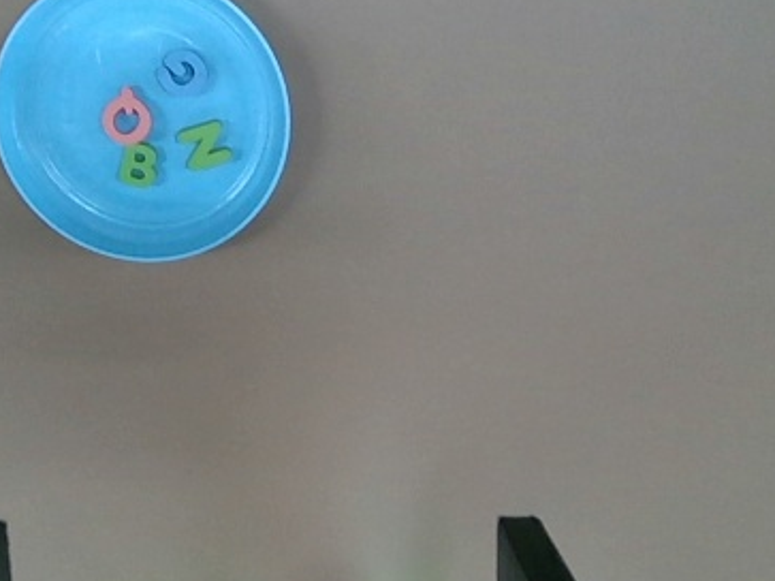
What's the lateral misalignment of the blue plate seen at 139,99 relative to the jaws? Left by 100 millimeters.
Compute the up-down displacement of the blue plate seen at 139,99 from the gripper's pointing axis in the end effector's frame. Up by 103 millimeters.
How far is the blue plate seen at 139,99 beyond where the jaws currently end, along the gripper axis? 413 millimeters.
